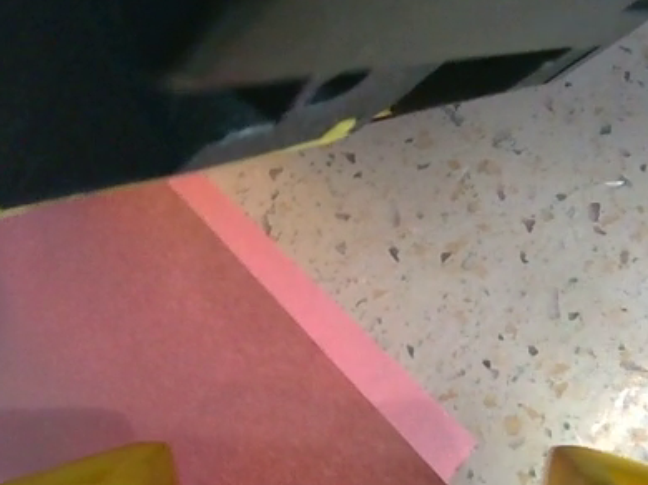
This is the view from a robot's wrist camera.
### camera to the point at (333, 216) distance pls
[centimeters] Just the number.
11

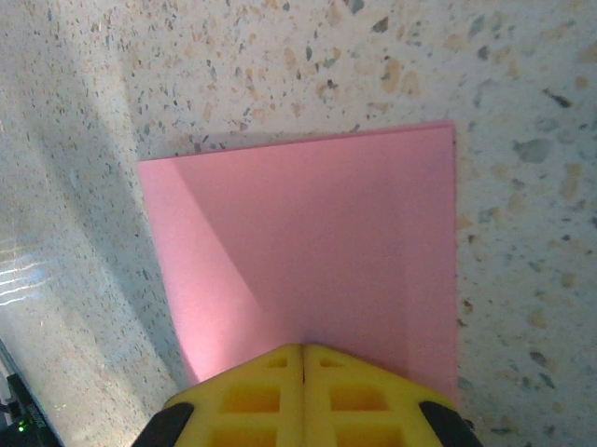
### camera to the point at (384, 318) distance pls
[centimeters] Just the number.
7

